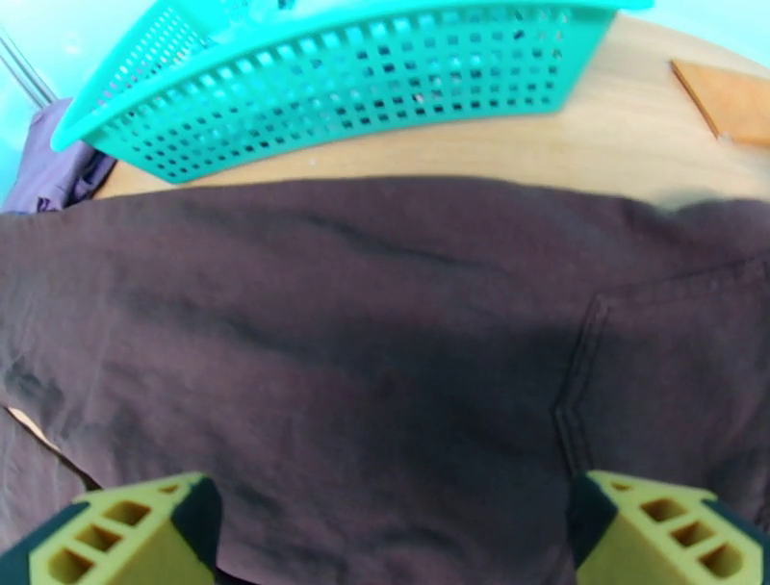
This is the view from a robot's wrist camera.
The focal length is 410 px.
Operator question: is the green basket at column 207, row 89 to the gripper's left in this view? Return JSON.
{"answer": true}

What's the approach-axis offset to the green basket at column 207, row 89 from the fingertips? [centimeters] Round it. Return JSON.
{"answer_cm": 13}

